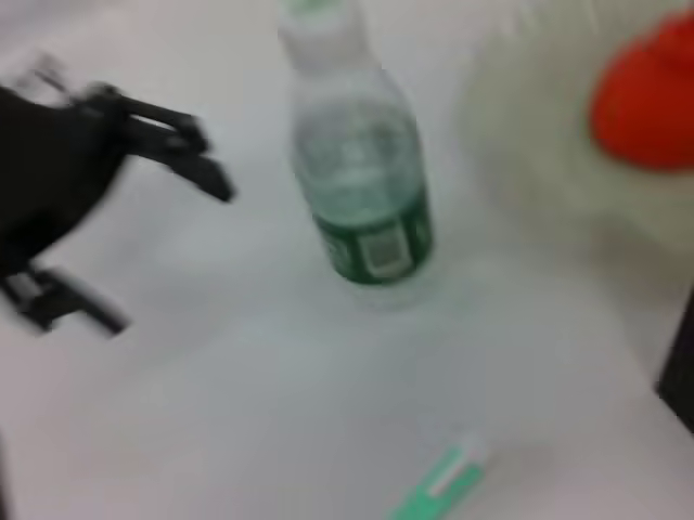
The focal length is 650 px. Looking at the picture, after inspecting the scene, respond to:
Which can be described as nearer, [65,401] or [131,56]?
[65,401]

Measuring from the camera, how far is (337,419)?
1.074 feet

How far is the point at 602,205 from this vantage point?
375 mm

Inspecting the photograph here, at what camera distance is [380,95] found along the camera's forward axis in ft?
0.928

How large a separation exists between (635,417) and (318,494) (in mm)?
149

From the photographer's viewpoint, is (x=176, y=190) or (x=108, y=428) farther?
(x=176, y=190)

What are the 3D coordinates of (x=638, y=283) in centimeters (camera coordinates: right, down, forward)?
(14.6, 1.1, 34.1)

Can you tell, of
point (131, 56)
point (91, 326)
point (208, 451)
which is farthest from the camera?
point (131, 56)

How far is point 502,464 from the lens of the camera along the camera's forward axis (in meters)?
0.298

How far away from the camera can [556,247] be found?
365 millimetres

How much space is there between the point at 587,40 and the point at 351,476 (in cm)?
31.0

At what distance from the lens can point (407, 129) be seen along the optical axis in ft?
0.953

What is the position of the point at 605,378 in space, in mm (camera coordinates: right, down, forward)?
(119, 56, 313)

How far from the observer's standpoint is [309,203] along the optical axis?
0.306 metres

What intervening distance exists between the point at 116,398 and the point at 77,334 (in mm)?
59

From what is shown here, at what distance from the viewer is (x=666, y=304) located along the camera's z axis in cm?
33.0

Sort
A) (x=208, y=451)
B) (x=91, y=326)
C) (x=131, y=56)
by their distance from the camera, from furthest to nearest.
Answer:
(x=131, y=56), (x=91, y=326), (x=208, y=451)

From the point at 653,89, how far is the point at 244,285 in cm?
25.3

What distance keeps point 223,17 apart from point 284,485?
0.438 metres

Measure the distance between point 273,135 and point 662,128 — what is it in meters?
0.256

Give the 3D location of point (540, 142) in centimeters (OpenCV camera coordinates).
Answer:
(11.5, -7.4, 40.9)

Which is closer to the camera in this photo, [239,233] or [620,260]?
[620,260]

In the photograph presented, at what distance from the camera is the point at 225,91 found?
0.525m
